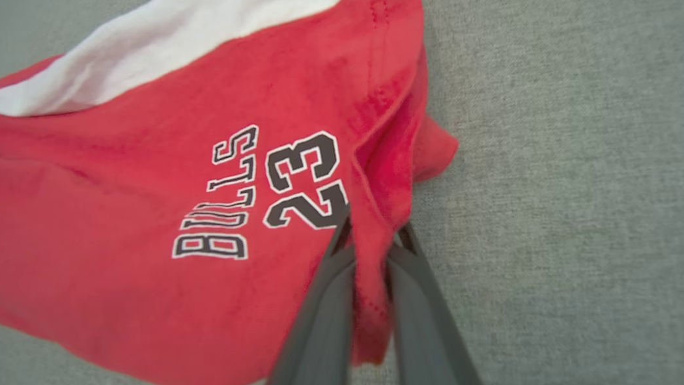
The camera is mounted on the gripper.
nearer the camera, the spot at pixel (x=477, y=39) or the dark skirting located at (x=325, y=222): Not visible.
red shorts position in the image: (x=139, y=176)
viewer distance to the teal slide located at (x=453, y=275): Not in the image.
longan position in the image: Not in the image.
